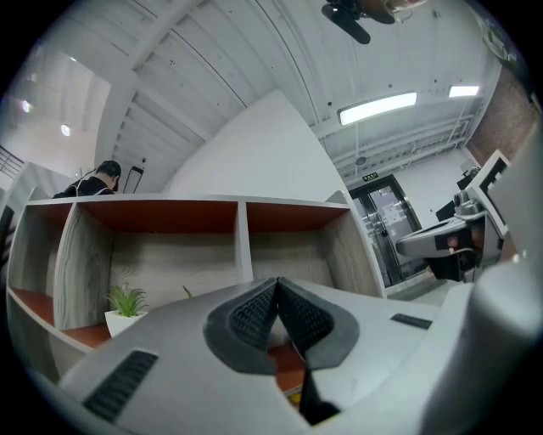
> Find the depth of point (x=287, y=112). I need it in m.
About 0.784 metres.
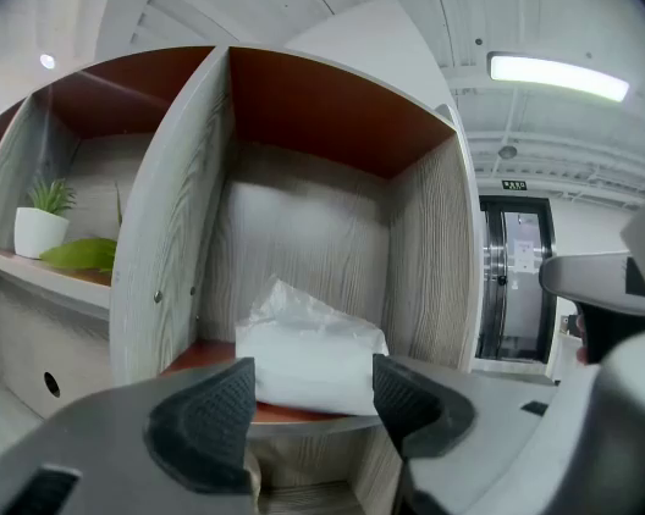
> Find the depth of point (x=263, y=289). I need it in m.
About 0.207 metres.
